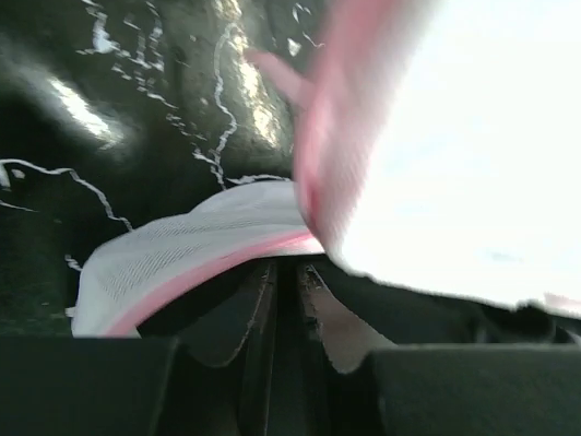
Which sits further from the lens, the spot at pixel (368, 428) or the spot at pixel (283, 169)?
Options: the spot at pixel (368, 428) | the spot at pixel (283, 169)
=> the spot at pixel (283, 169)
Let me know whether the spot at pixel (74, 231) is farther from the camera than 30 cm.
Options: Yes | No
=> No
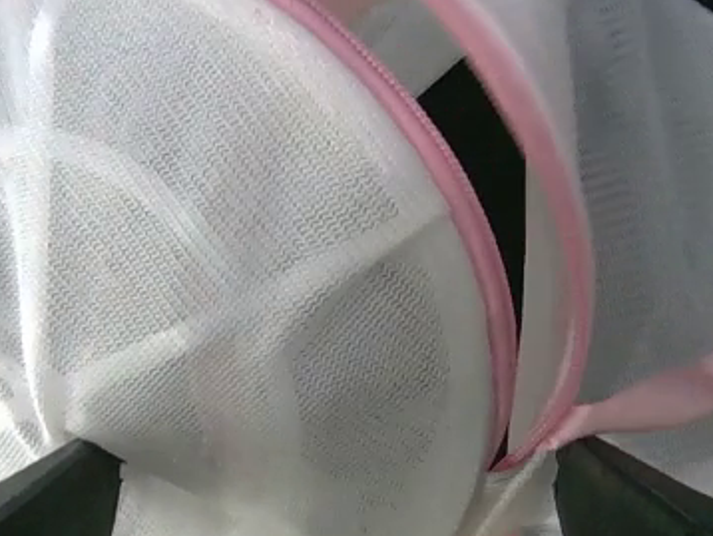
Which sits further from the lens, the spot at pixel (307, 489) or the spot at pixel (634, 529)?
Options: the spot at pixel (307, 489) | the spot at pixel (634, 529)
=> the spot at pixel (307, 489)
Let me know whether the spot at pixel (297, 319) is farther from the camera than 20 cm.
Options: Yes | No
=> No
